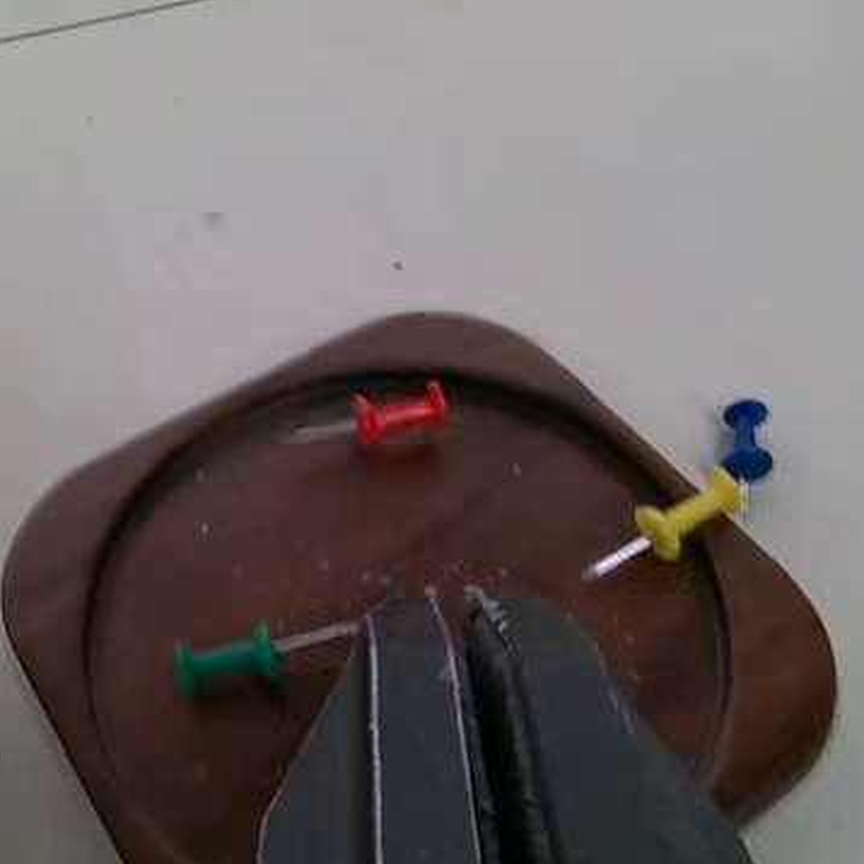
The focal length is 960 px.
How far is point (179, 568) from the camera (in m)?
0.139
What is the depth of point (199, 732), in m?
0.123
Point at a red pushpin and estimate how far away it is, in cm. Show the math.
Position in the image: (375, 421)
Edge pixels: (290, 437), (444, 408)
Apparent span = √((444 - 290)² + (437 - 408)²) = 157 px
Physical span ≈ 2.5 cm
Distance = focal length × physical span / apparent span = 960 × 2.5 / 157 = 15.3 cm
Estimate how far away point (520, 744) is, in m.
0.068
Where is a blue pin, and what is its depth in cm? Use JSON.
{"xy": [746, 462], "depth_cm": 14.8}
